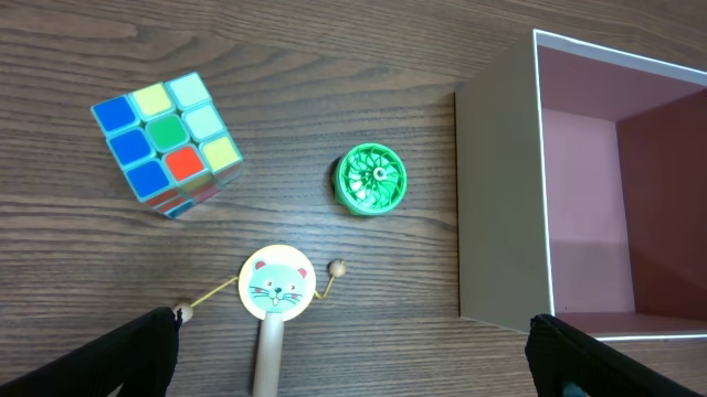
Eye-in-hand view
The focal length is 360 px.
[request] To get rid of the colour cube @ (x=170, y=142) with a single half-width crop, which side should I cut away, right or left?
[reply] left
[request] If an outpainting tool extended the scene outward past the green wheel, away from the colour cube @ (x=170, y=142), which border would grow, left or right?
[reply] right
